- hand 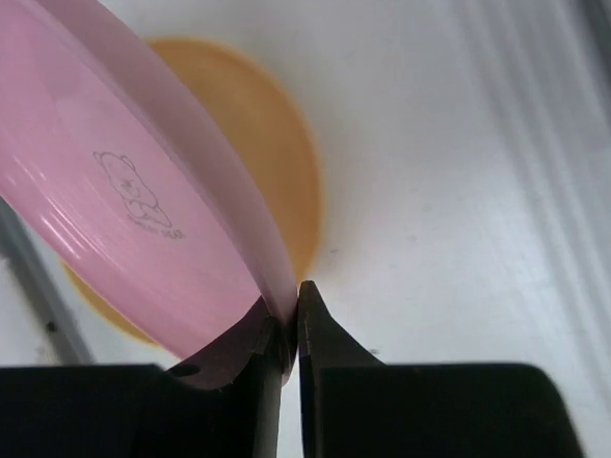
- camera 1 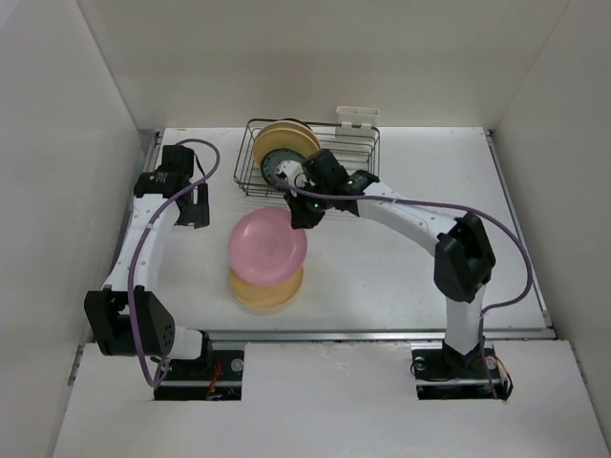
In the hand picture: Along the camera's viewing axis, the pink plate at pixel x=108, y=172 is 14.8 centimetres out.
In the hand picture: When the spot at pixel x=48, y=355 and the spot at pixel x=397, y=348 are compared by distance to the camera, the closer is the spot at pixel x=397, y=348.
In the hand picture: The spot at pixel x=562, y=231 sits 23.1 centimetres from the camera.
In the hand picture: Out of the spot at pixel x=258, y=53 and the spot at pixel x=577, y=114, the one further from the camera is the spot at pixel x=258, y=53.
